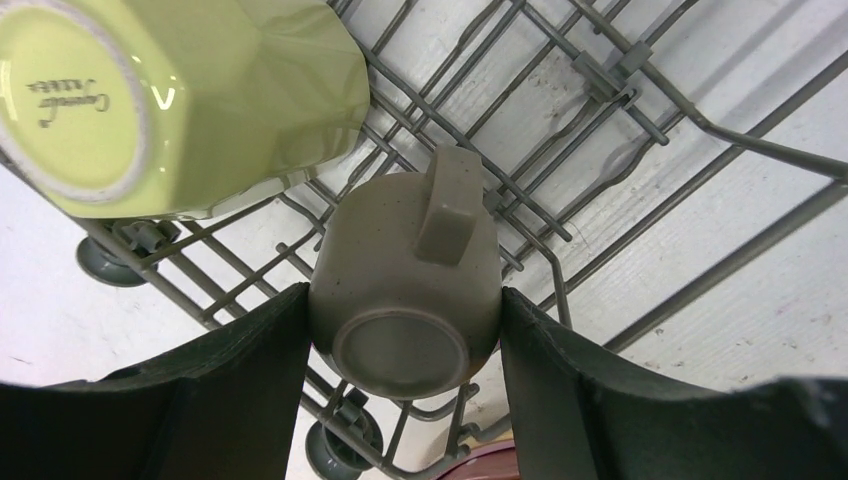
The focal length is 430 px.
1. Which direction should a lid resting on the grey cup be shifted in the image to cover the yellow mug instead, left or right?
left
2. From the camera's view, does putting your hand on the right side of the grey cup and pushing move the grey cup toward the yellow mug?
yes
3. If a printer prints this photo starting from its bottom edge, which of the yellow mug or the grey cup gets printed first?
the grey cup
